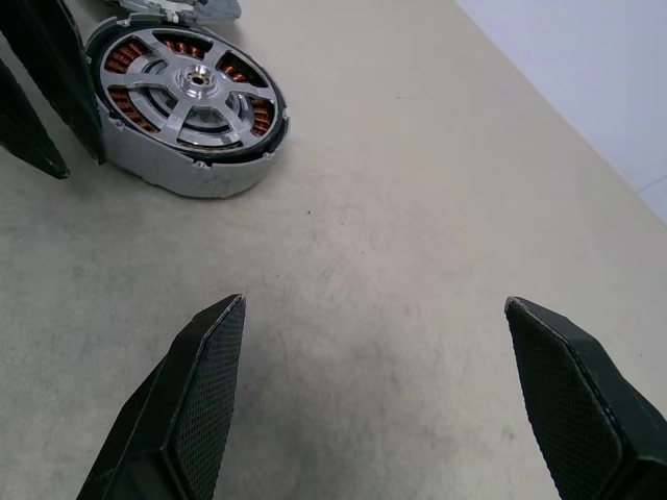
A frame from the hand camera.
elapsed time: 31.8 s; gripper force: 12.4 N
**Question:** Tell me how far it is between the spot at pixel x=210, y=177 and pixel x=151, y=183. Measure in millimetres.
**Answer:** 27 mm

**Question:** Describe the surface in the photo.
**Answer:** It is a plain, pale beige-grey surface with faint marks and small specks.

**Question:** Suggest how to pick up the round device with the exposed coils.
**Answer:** Grip its outer rim, avoiding the coils.

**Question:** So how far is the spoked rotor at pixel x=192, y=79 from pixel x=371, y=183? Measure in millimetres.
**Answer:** 127 mm

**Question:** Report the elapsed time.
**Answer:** The elapsed time is 31.8 s.

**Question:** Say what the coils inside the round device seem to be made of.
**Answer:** They seem to be wound copper wire.

